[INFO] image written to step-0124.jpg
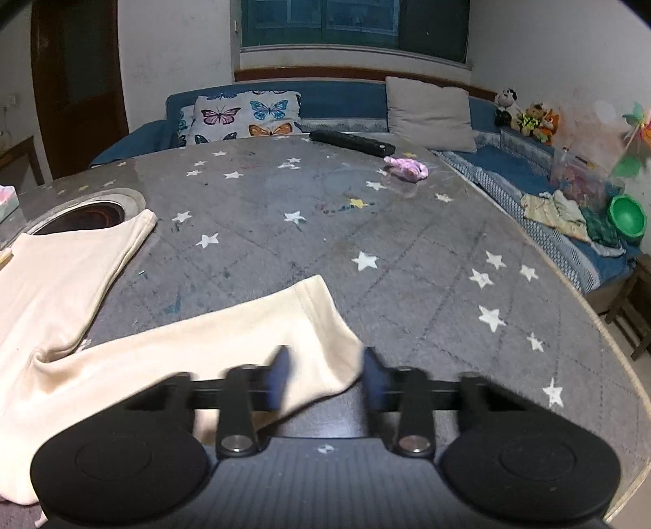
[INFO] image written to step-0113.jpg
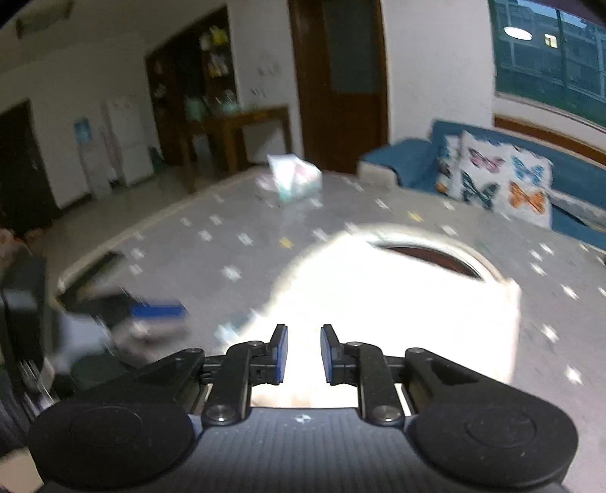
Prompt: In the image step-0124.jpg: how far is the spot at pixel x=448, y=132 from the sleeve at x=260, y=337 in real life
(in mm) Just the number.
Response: 1889

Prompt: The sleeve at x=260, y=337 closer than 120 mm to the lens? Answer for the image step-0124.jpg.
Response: no

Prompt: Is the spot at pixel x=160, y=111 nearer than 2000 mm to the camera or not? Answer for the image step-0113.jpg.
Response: no

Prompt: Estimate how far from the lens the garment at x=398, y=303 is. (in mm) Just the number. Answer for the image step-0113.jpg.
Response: 320

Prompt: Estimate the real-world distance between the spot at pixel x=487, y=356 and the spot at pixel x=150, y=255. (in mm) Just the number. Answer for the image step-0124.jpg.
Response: 288

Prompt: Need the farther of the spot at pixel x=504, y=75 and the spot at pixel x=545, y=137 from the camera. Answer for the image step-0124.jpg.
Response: spot at pixel x=504, y=75

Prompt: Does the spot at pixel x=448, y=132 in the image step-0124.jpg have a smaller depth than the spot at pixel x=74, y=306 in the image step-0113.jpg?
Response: no

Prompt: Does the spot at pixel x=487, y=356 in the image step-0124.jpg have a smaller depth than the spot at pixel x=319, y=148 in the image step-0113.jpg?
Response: yes

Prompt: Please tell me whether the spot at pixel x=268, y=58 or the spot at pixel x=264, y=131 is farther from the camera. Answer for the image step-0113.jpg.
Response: spot at pixel x=264, y=131

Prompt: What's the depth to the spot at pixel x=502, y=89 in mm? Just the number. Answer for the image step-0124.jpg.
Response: 1725

